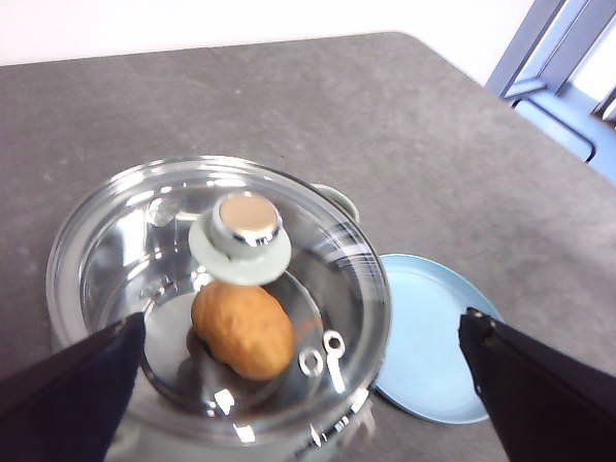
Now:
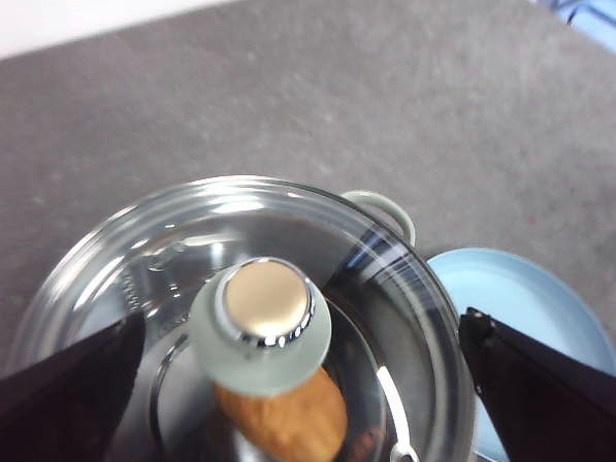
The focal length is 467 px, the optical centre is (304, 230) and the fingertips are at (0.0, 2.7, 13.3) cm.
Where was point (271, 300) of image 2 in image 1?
[251, 219]
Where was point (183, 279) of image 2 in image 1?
[166, 243]
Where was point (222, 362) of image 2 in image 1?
[213, 261]
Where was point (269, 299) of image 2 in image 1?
[250, 219]
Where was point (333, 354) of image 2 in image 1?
[287, 305]
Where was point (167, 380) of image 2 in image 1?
[154, 315]
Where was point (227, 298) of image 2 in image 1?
[222, 213]
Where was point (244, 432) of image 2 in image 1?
[211, 351]
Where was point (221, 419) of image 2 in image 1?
[194, 346]
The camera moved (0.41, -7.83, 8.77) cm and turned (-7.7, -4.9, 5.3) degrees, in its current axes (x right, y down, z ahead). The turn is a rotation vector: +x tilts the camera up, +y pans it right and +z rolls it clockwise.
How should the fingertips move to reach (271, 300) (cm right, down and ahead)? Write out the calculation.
Same point in image 1: (251, 219)
Lens distortion: small
Without the rotation = (251, 219) rotated by (7.7, 4.9, -5.3) degrees = (287, 159)
Shift in y = 159 - 300 = -141 px
Pixels from centre = 159 - 230 = -71 px
Depth = (focal length * move down - pixels from centre * move ahead) / shift = (467 * (-7.83) - (-71) * 8.77) / (-141) = (-3656.61 - (-622.67)) / (-141) = -3033.94 / (-141) = 21.5 cm
Right of the camera = (x - centre x) * depth / focal length = (271 - 304) * 21.5 / 467 = -1.5 cm
Down from the camera = (y - centre y) * depth / focal length = (300 - 230) * 21.5 / 467 = 3.2 cm
Offset = (right, down, depth) - fingertips = (-1.5, 3.2, 21.5) - (0.0, 2.7, 13.3) = (-1.5, 0.5, 8.2) cm
Between the fingers? no
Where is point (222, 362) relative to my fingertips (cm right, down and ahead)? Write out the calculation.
Same point in image 1: (213, 261)
Lens distortion: small
Without the rotation = (213, 261) rotated by (7.7, 4.9, -5.3) degrees = (254, 205)
Shift in y = 205 - 362 = -157 px
Pixels from centre = 205 - 230 = -25 px
Depth = (focal length * move down - pixels from centre * move ahead) / shift = (467 * (-7.83) - (-25) * 8.77) / (-157) = (-3656.61 - (-219.25)) / (-157) = -3437.36 / (-157) = 21.9 cm
Right of the camera = (x - centre x) * depth / focal length = (222 - 304) * 21.9 / 467 = -3.8 cm
Down from the camera = (y - centre y) * depth / focal length = (362 - 230) * 21.9 / 467 = 6.2 cm
Offset = (right, down, depth) - fingertips = (-3.8, 6.2, 21.9) - (0.0, 2.7, 13.3) = (-3.8, 3.5, 8.6) cm
Between the fingers? no
